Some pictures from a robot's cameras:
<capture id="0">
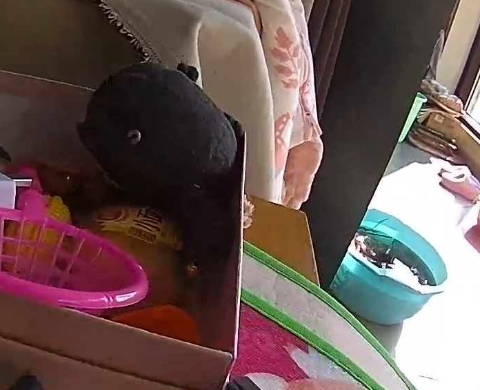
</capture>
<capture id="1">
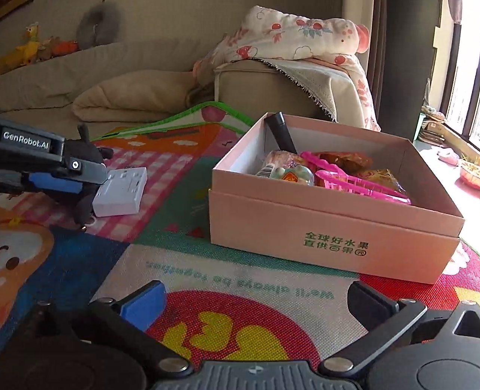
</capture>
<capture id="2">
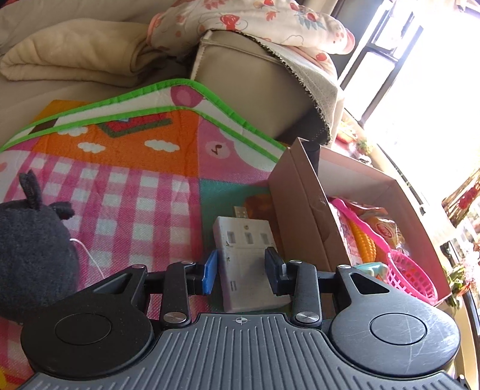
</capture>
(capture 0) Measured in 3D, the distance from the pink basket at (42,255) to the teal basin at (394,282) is one thousand one hundred nine millimetres.
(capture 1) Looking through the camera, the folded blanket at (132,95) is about seven hundred twenty millimetres away.
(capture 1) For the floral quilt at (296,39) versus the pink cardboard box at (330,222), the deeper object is the floral quilt.
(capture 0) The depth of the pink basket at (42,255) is one hundred ninety-nine millimetres.
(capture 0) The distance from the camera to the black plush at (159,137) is two hundred forty-one millimetres.
